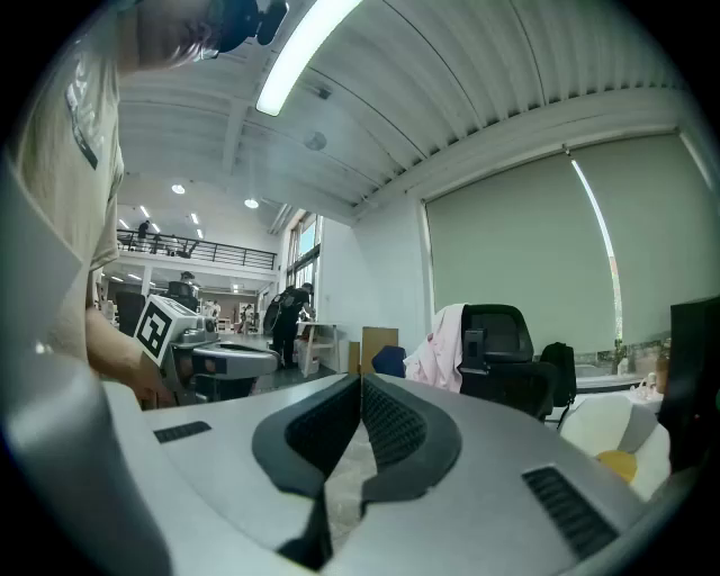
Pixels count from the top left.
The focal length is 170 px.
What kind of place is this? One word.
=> Workshop
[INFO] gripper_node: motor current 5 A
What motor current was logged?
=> The logged motor current was 5 A.
What is the depth value of pixel (366, 341) in cm? Say it as you would aloud.
=> two hundred thirty centimetres
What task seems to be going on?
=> Handling gripper devices
Pixel (353, 354) or pixel (424, 322), which one's closer?
=> pixel (424, 322)
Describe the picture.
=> A fisheye view past a gripper's dark jaws shows a person in a light T-shirt beside a similar device with a black-and-white marker, with chairs, a covered window and other people in a large white indoor space.
depth from camera for the pink garment located at (439, 350)
Answer in cm. Say it as you would aloud.
=> fifty-three centimetres
What's the z-distance of pixel (244, 172) from the camera in cm? Say it as you would aloud.
=> one hundred fifty-nine centimetres
